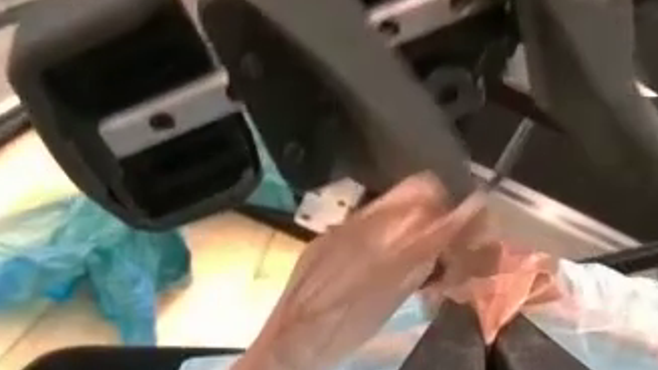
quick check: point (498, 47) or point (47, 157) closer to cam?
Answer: Point (498, 47)
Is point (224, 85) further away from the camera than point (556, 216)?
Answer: No
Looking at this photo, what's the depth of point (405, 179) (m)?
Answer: 0.120 metres
